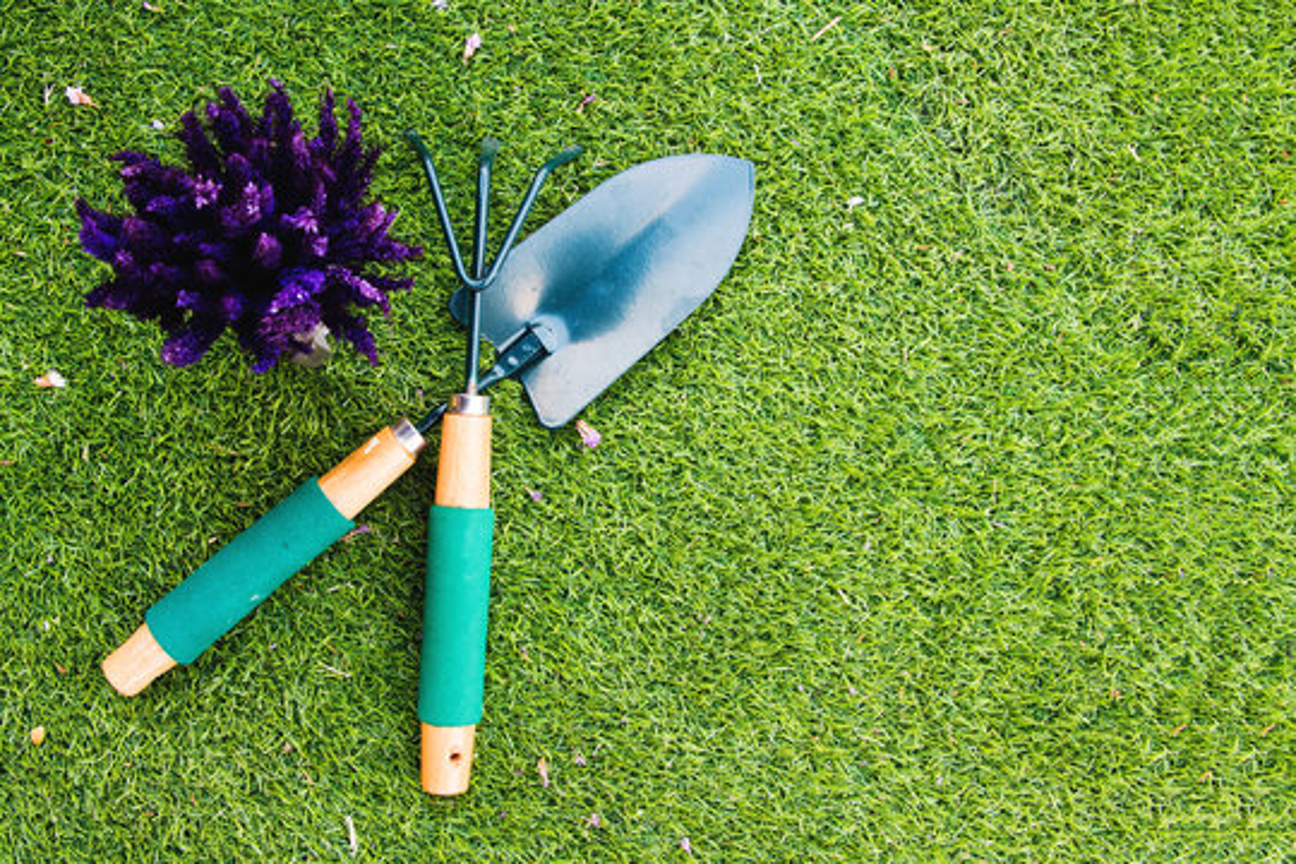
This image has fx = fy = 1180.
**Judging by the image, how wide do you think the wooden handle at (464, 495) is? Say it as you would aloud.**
two centimetres

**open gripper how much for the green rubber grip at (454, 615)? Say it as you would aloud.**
two centimetres

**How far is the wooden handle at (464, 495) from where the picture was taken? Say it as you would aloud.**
forty-one centimetres

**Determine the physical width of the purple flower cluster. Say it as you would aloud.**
ten centimetres

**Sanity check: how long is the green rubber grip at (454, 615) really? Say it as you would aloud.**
eight centimetres

